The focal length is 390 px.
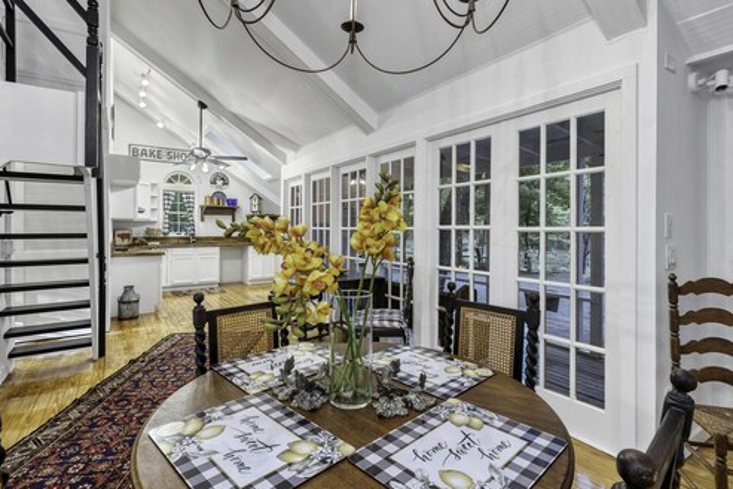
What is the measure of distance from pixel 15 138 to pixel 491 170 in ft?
9.08

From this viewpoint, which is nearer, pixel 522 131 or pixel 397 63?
pixel 522 131

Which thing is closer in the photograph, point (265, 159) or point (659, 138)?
point (659, 138)

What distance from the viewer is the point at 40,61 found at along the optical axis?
343 cm

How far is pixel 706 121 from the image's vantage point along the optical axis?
2.20 m

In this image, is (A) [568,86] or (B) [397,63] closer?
(A) [568,86]

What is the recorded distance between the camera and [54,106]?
2052mm

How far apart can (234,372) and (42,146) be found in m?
1.75

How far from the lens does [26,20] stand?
3348 mm

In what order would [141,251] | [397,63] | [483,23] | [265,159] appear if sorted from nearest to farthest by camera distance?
[483,23] < [397,63] < [141,251] < [265,159]

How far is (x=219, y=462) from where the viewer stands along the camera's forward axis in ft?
2.89

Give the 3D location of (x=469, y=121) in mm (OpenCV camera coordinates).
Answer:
(704, -862, 2679)

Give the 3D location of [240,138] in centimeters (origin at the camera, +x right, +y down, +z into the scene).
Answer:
(-214, -179, 636)

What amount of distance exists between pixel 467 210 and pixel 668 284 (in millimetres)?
1233

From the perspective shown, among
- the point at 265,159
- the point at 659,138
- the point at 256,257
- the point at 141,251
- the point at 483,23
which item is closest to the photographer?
the point at 659,138

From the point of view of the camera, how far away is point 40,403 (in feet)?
8.42

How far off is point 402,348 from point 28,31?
440 centimetres

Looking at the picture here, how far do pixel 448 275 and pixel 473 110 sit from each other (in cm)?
122

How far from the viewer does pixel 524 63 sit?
7.67ft

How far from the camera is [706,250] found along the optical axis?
2.24m

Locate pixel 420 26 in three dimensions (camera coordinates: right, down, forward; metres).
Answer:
(0.36, -1.48, 2.55)

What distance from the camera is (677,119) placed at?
6.51 ft

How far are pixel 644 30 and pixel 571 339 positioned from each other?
1.61m
